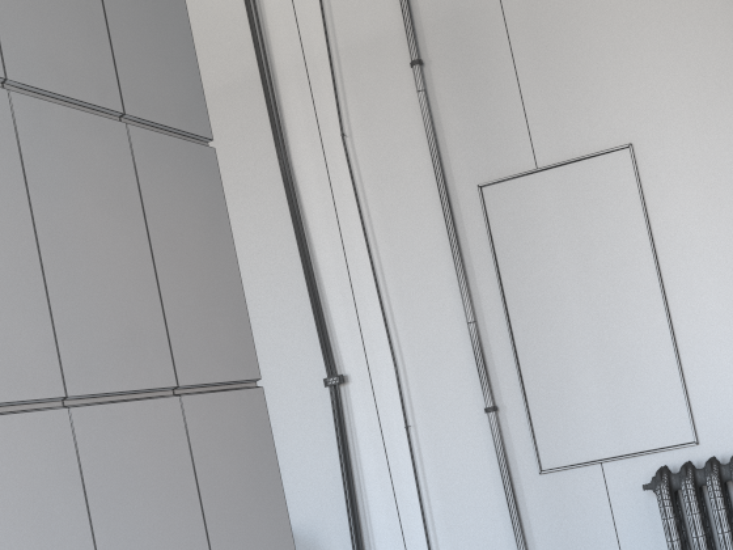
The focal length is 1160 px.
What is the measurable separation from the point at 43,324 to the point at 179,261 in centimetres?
72

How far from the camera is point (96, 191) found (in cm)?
329

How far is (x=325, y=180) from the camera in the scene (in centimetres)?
558

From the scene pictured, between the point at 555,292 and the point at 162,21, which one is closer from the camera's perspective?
the point at 162,21

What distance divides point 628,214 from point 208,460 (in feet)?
7.76

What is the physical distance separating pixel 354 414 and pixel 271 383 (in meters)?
0.45

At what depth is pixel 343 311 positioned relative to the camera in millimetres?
5519

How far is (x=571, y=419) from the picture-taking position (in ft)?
16.6

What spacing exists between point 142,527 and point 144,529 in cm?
1

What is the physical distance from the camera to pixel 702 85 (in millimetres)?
4910

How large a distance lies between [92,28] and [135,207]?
0.53m

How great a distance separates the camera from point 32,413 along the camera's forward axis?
2.82 m

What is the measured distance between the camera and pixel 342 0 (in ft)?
18.3

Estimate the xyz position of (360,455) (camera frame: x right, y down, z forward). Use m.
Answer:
(-0.03, 0.85, 5.45)

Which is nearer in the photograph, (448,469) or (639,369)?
(639,369)

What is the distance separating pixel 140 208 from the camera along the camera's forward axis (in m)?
3.47

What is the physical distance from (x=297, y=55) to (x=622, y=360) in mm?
2133

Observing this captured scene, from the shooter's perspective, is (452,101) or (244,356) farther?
(452,101)

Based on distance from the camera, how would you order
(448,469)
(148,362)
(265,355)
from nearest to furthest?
(148,362)
(448,469)
(265,355)

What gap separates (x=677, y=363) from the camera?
4889mm

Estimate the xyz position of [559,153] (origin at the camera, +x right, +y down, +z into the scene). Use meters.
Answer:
(0.86, -0.54, 5.14)

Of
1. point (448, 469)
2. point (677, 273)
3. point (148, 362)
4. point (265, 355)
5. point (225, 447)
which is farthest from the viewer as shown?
point (265, 355)

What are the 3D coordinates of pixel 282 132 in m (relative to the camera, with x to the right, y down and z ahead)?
(-0.40, -0.67, 5.64)
